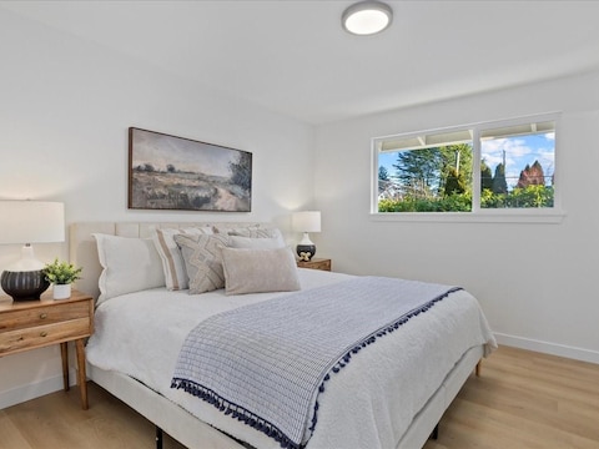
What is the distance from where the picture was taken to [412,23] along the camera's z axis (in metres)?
2.20

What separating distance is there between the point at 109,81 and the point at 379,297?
2498mm

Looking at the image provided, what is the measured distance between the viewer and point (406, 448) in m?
1.43

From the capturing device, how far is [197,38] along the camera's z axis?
2492mm

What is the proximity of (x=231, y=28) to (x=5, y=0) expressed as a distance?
4.21 feet

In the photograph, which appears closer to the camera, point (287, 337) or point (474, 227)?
point (287, 337)

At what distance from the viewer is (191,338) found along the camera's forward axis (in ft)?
5.45

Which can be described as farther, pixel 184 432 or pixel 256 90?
pixel 256 90

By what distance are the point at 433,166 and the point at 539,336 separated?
6.30 feet

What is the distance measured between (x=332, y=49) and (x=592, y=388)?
9.83 ft

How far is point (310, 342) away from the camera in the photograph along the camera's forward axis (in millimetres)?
1424

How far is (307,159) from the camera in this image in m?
4.59

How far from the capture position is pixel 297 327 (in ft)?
5.23

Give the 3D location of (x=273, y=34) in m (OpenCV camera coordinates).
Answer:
(-0.16, -1.27, 2.40)

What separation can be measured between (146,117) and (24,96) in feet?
2.59

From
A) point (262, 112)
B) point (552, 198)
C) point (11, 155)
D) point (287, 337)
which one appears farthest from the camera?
point (262, 112)

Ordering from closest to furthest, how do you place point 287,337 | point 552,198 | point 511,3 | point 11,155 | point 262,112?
point 287,337 < point 511,3 < point 11,155 < point 552,198 < point 262,112

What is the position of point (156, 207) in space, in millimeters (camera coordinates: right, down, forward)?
(-1169, -138, 3023)

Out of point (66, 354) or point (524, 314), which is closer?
point (66, 354)

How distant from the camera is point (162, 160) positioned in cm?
305

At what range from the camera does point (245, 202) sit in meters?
3.78

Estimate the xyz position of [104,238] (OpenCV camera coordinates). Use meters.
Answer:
(-1.32, 0.10, 2.52)

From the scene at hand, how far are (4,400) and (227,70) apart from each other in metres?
2.75
